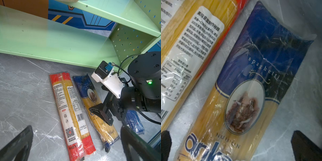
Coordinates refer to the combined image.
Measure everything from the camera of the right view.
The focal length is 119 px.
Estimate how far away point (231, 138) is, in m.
0.122
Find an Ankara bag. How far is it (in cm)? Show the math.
Pixel: (232, 85)
Endpoints: (212, 88), (271, 119)
Apparent size = √((271 - 212)² + (119 - 88)²) = 67 px
True size ≈ 7.4 cm
Depth = focal length × true size / apparent size = 119 × 7.4 / 67 = 13.1 cm
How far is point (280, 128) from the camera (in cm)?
15.7
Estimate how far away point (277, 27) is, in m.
0.134
